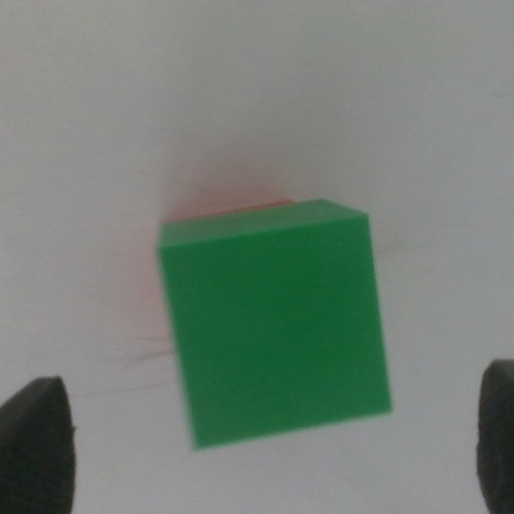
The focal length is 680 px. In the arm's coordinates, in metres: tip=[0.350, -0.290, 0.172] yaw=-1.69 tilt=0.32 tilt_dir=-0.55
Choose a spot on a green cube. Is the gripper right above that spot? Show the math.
Green cube: at (276, 324)
Where the gripper would land: (264, 362)
Gap right in the image ≈ 0.003 m
Gap up in the image ≈ 0.008 m
Image right, in the arm's axes = (cos(yaw), sin(yaw)) = (cos(-1.69), sin(-1.69)) = (-0.119, -0.993)
Image up, in the arm's axes = (-sin(yaw), cos(yaw)) = (0.993, -0.119)
Move = gap right × image right + gap up × image up = 0.003 × (-0.119, -0.993) + 0.008 × (0.993, -0.119) = (0.008, -0.004) m
New position = tip + move = (0.350, -0.290) + (0.008, -0.004) = (0.358, -0.294) m
Length of the move = √(0.008² + (-0.004)²) = 0.009 m
Lined up (within 0.02 m)? 0.009 < 0.02, so yes
